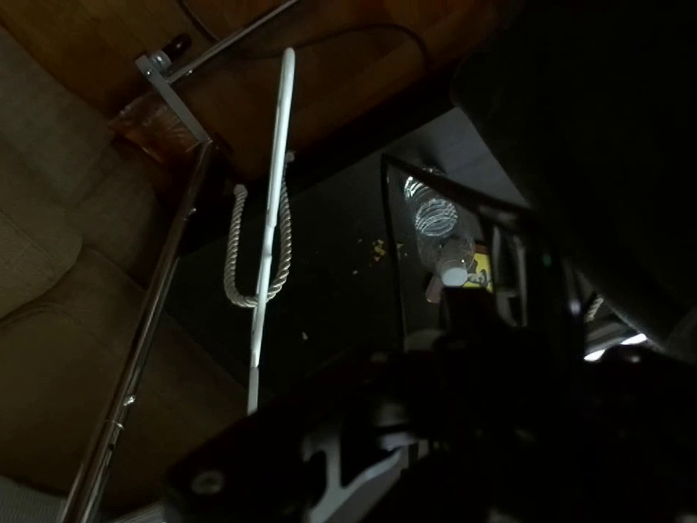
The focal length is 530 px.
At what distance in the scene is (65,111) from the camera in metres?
1.04

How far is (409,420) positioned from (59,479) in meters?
1.19

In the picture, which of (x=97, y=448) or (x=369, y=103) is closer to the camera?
(x=97, y=448)

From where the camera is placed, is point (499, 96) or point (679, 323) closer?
point (679, 323)

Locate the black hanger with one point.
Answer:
(458, 192)

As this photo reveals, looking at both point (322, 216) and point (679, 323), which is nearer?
point (679, 323)

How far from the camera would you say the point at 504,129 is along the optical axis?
1.546 ft

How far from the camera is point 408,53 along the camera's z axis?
1.14 metres

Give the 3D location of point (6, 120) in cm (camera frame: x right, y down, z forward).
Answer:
(-55.5, -23.0, 88.7)

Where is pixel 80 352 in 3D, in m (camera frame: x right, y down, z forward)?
(-0.430, 0.147, 0.874)

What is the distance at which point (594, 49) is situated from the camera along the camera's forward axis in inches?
15.57

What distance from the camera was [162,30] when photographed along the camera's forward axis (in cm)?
105.8

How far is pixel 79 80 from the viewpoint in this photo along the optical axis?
3.610 feet

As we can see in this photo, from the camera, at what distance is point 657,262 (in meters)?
0.31

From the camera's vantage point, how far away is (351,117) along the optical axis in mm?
1213

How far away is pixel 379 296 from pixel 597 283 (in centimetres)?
53.3

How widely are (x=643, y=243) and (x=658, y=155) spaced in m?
0.06

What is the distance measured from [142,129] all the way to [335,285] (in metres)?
0.61
